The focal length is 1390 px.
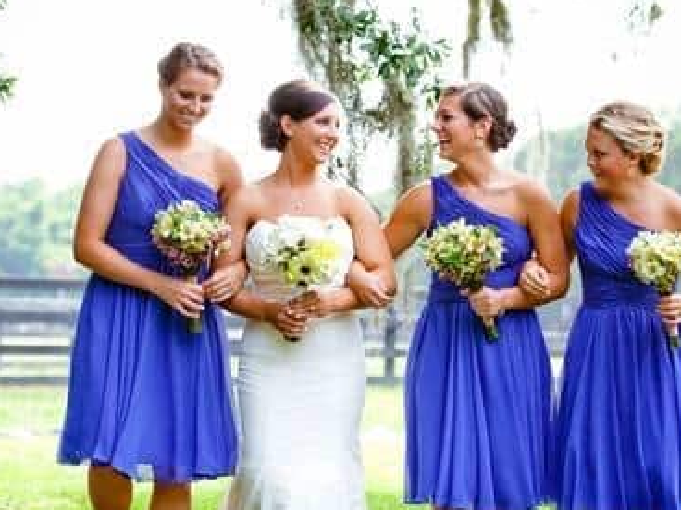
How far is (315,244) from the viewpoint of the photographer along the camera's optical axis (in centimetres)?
531

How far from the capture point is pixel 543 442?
5549 millimetres

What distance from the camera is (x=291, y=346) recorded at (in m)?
5.60

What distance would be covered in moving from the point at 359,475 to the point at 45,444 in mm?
7465

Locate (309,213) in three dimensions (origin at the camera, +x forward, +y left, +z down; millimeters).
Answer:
(5599, 123, -168)

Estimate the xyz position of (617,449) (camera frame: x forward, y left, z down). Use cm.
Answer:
(540, -108, 76)

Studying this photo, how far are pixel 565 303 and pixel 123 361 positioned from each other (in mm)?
22541

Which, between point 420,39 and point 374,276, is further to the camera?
point 420,39

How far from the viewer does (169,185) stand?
5.58m

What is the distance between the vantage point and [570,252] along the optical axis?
18.7 ft

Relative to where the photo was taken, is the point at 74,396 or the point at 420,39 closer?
the point at 74,396

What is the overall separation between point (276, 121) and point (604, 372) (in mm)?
1650

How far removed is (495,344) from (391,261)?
1.85 feet

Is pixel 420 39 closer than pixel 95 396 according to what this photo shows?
No

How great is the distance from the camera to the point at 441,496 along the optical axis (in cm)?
534

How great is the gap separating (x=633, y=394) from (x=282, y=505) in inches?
57.0

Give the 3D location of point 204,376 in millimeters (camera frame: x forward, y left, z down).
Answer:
(5619, 552, 492)

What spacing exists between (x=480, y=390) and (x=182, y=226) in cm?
133

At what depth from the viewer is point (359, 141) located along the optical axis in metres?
8.53

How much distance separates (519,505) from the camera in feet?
17.7

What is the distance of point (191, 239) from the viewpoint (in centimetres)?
529
